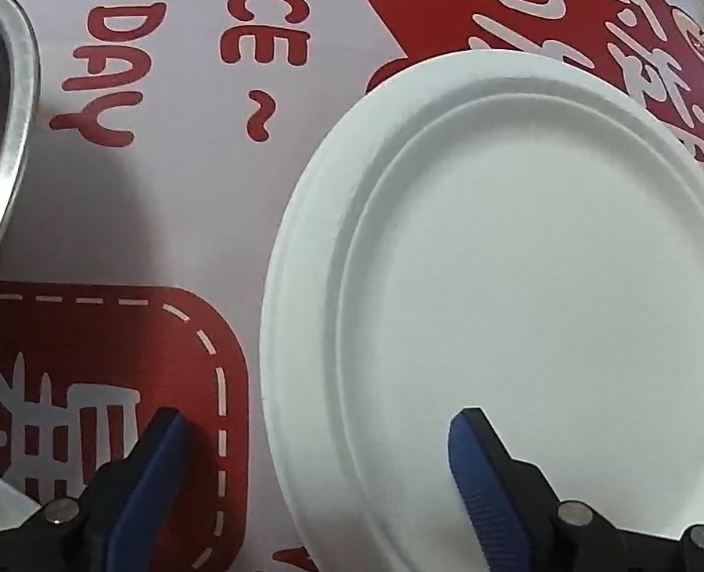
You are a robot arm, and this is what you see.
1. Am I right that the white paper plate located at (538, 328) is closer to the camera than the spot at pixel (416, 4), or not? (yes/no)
yes
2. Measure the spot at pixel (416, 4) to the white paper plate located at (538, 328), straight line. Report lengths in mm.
The Euclidean distance from the spot at pixel (416, 4) to the white paper plate located at (538, 328) measures 136 mm.
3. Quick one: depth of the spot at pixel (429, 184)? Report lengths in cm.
From the viewpoint of this photo, the spot at pixel (429, 184) is 14 cm away.
